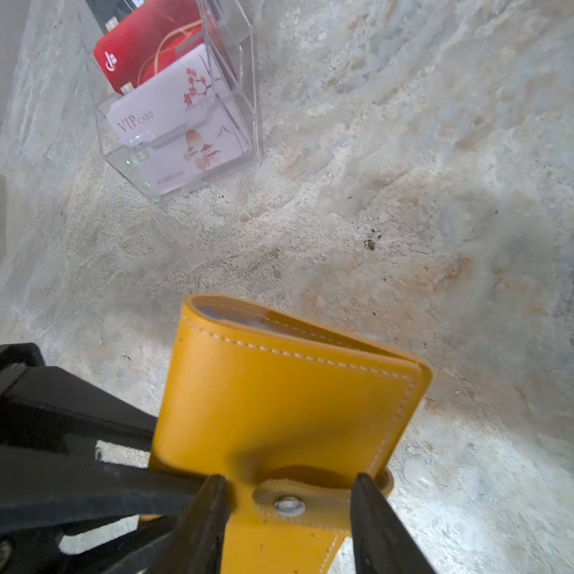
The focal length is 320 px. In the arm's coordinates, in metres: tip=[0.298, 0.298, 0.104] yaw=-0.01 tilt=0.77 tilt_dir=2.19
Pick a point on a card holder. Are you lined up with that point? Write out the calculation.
Card holder: at (277, 397)
Where the gripper would land, going straight down: (286, 489)
Offset right in the picture ≈ 0.003 m
Offset up in the picture ≈ 0.027 m
Picture right, in the arm's axes = (cos(yaw), sin(yaw)) = (cos(-0.01), sin(-0.01)) = (1.000, -0.010)
Picture up, in the arm's axes = (-sin(yaw), cos(yaw)) = (0.010, 1.000)
Move = offset right × picture right + offset up × picture up = 0.003 × (1.000, -0.010) + 0.027 × (0.010, 1.000) = (0.003, 0.027) m
New position = tip + move = (0.298, 0.298) + (0.003, 0.027) = (0.301, 0.325) m
Length of the move = √(0.003² + 0.027²) = 0.027 m
Lined up (within 0.02 m)? 0.027 ≥ 0.02, so no
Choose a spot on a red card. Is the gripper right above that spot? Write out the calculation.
Red card: at (148, 49)
Where the gripper would land, going straight down: (286, 489)
Offset right in the picture ≈ -0.115 m
Offset up in the picture ≈ 0.219 m
Picture right, in the arm's axes = (cos(yaw), sin(yaw)) = (cos(-0.01), sin(-0.01)) = (1.000, -0.010)
Picture up, in the arm's axes = (-sin(yaw), cos(yaw)) = (0.010, 1.000)
Move = offset right × picture right + offset up × picture up = -0.115 × (1.000, -0.010) + 0.219 × (0.010, 1.000) = (-0.113, 0.220) m
New position = tip + move = (0.298, 0.298) + (-0.113, 0.220) = (0.185, 0.518) m
Length of the move = √((-0.113)² + 0.220²) = 0.247 m
Lined up (within 0.02 m)? 0.247 ≥ 0.02, so no
